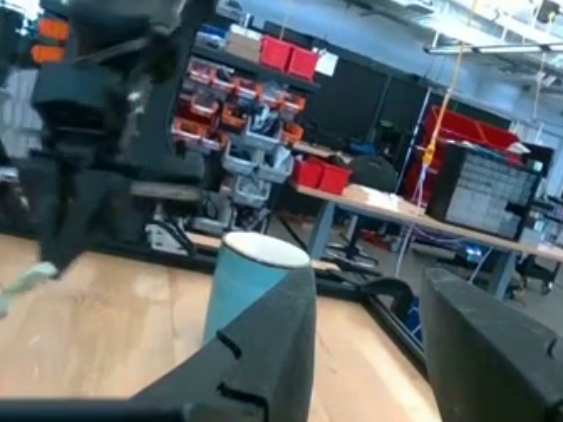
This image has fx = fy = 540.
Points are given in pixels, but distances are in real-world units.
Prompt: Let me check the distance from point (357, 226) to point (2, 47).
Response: 3.17 meters.

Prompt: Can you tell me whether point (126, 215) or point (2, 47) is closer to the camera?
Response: Point (126, 215).

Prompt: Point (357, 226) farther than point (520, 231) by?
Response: 1.30 meters.

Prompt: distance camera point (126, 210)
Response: 0.40 meters.

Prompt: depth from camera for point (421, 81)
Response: 4.82 meters.

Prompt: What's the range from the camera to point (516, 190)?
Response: 2.63 meters.

